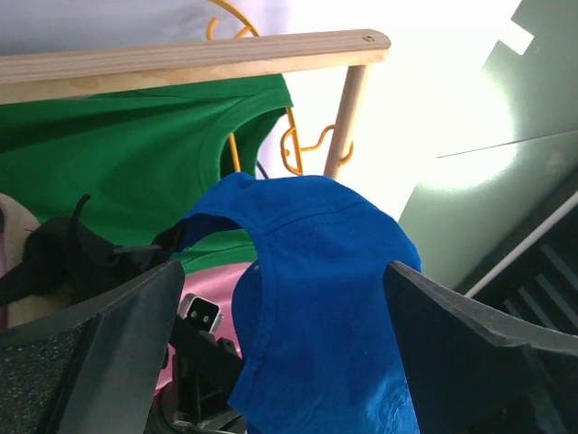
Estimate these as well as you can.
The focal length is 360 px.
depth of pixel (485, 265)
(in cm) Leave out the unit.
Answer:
183.6
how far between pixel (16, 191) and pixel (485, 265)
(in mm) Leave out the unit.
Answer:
1988
